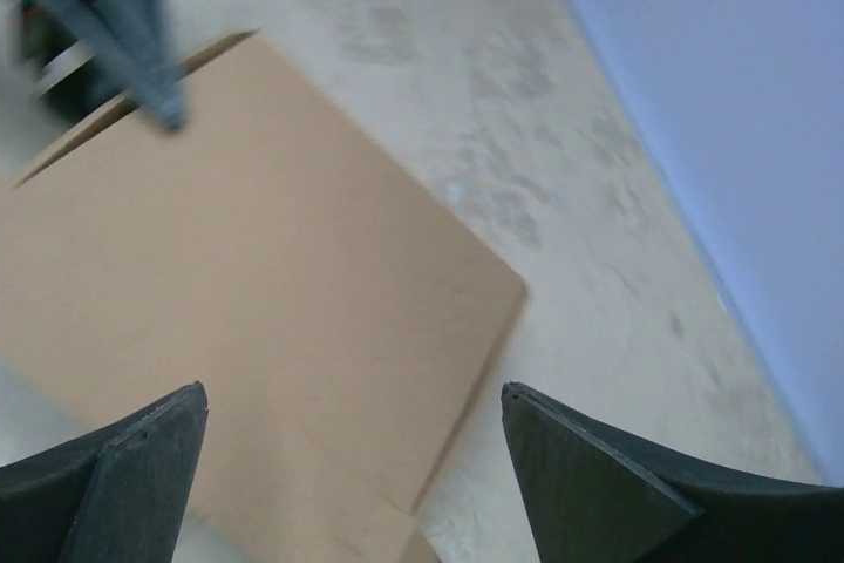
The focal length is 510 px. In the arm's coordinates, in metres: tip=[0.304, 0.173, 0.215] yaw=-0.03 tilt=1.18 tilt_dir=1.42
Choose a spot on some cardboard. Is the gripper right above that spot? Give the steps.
Cardboard: pixel (232, 255)
Spot straight below the gripper: (289, 419)
Gap right in the image ~ -0.036 m
Gap up in the image ~ 0.086 m
Image right, in the arm's axes = (cos(yaw), sin(yaw)) = (cos(-0.03), sin(-0.03)) = (1.000, -0.030)
Image up, in the arm's axes = (-sin(yaw), cos(yaw)) = (0.030, 1.000)
Move = gap right * image right + gap up * image up = -0.036 * (1.000, -0.030) + 0.086 * (0.030, 1.000) = (-0.033, 0.087) m
Goal = tip + move = (0.304, 0.173) + (-0.033, 0.087) = (0.271, 0.260) m
Distance to move = sqrt((-0.033)**2 + 0.087**2) = 0.093 m
Lined up (within 0.02 m)? 0.093 >= 0.02, so no
